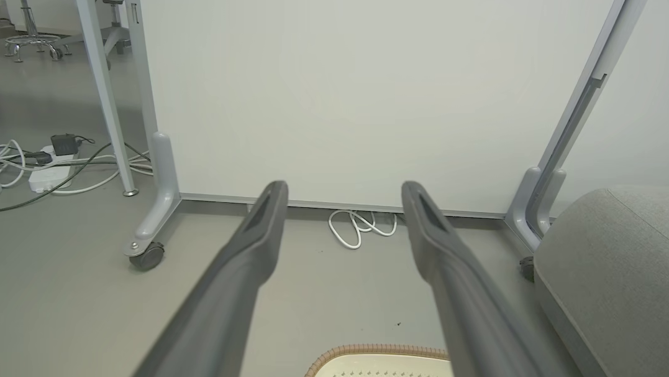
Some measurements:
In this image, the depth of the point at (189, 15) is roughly 57.3 cm.
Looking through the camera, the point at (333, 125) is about 70.0 cm away.
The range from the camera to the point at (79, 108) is 137.1 cm.
